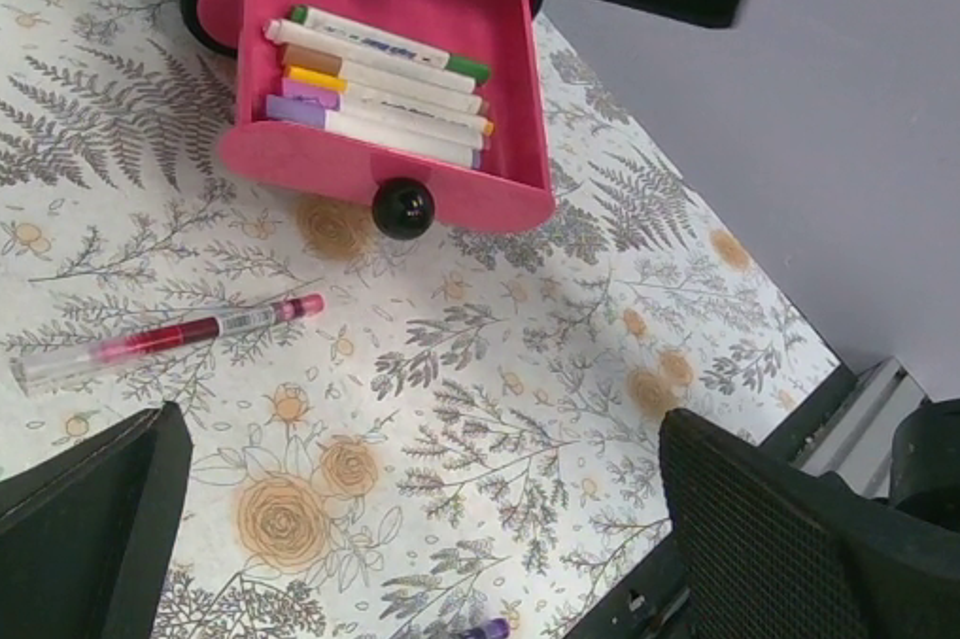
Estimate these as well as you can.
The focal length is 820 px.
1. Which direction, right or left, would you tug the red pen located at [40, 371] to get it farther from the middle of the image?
left
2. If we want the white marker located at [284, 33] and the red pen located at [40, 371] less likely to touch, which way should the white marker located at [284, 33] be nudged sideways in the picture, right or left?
right
